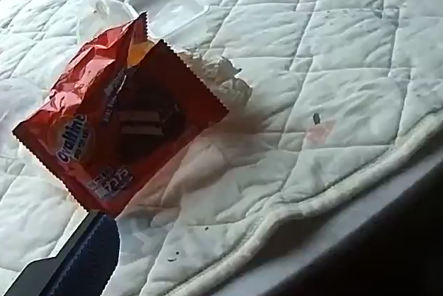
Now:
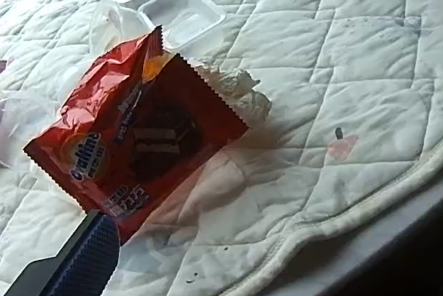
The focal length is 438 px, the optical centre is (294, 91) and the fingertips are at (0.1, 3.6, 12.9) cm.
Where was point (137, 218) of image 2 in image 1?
[122, 199]
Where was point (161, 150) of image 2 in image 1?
[145, 133]
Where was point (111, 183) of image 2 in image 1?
[97, 164]
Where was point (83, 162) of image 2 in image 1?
[70, 144]
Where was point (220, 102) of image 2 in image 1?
[202, 87]
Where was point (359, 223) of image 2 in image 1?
[336, 203]
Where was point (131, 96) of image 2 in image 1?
[116, 79]
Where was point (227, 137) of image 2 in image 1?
[208, 120]
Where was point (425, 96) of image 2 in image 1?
[402, 83]
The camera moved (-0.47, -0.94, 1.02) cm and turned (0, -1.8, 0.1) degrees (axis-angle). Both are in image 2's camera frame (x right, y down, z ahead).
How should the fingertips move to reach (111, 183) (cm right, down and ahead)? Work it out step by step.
Match in image 1: (97, 164)
Lens distortion: noticeable, but triangulation still works here
With the camera's turn undone = (97, 164) rotated by (0, 1.8, -0.1) degrees = (113, 163)
Parallax in y = 163 − 183 = -20 px
Pixels from centre = 163 − 91 = 72 px
Depth = (focal length × move down − pixels from centre × move ahead) ÷ parallax = (438 × (-0.94) − 72 × 1.02) ÷ (-20) = (-411.72 − 73.44) ÷ (-20) = -485.16 ÷ (-20) = 24.3 cm
Right of the camera ≈ -11.0 cm
Down from the camera ≈ 5.5 cm
Offset = (right, down, depth) − fingertips = (-11.0, 5.5, 24.3) − (0.1, 3.6, 12.9) = (-11.1, 1.9, 11.4) cm
Between the fingers? no
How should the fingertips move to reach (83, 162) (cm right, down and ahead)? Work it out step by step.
Match in image 1: (70, 144)
Lens distortion: too large to triangulate
Depth by eye ≈ 22.9 cm
Right of the camera ≈ -12.1 cm
Down from the camera ≈ 4.1 cm
Offset = (right, down, depth) − fingertips = (-12.1, 4.1, 22.9) − (0.1, 3.6, 12.9) = (-12.2, 0.5, 10.0) cm
Between the fingers? no
